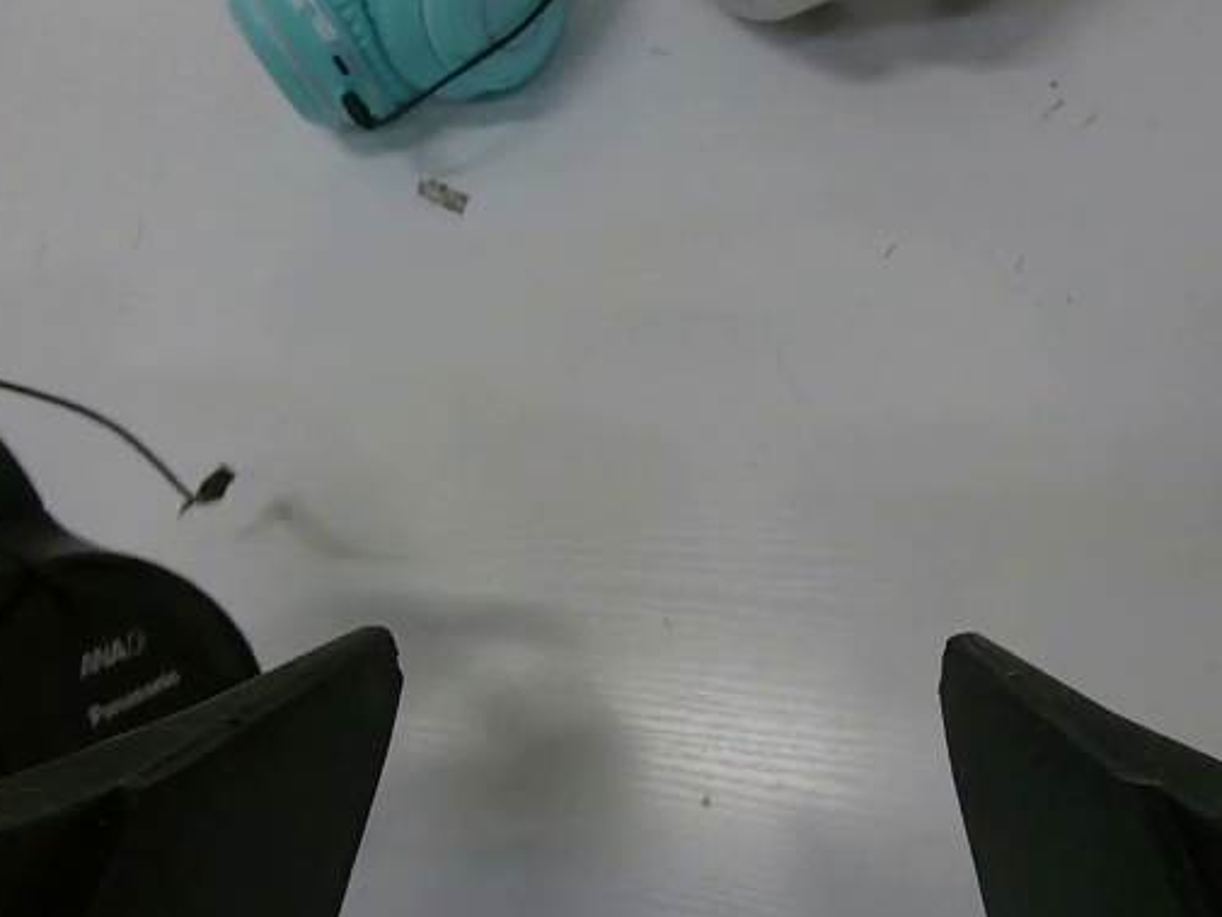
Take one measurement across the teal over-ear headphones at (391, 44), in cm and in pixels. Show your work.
Actual size ~ 12.8 cm
Edges: (250, 44), (555, 44)
Size in pixels = 555 - 250 = 305 px
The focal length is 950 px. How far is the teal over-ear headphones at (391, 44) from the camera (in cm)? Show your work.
Depth = focal length * actual size / size in pixels = 950 * 12.8 / 305 = 39.9 cm
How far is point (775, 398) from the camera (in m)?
0.348
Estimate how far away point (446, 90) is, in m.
0.411
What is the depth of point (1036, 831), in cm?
10.7
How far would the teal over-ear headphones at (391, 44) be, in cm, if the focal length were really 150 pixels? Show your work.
Depth = focal length * actual size / size in pixels = 150 * 12.8 / 305 = 6.3 cm
